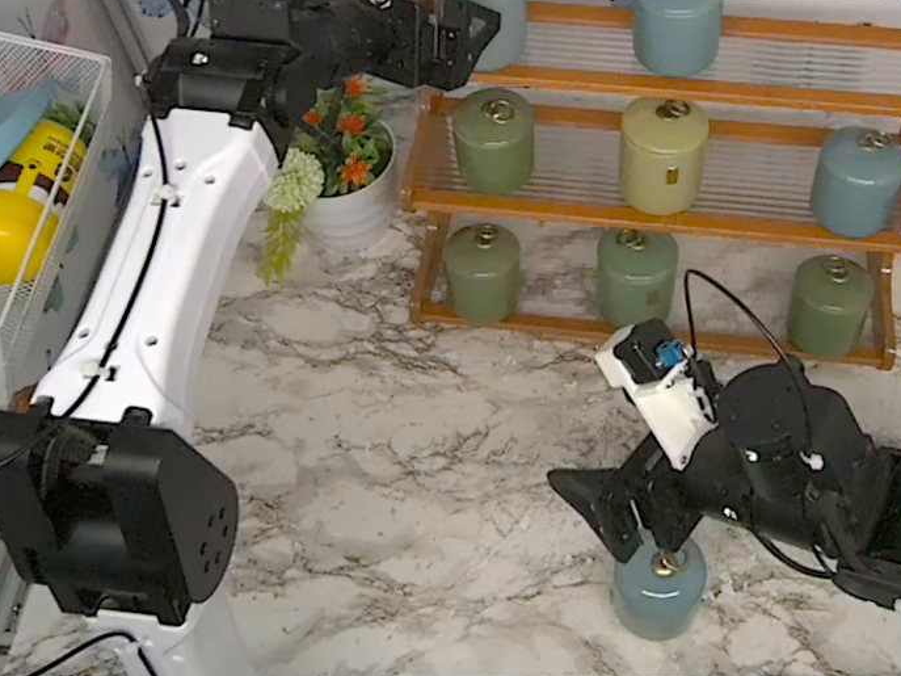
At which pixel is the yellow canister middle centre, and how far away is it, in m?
(662, 137), 0.881 m
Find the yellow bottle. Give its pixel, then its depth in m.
(3, 232), 0.709 m
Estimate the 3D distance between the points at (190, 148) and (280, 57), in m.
0.077
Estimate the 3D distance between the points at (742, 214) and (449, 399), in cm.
34.3
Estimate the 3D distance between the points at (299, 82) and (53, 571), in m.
0.292
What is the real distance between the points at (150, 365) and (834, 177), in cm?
59.7
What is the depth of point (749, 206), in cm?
95.8
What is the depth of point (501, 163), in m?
0.919
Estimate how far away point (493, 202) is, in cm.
92.7
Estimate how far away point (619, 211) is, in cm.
93.2
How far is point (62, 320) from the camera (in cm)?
108.3
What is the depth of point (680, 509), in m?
0.651
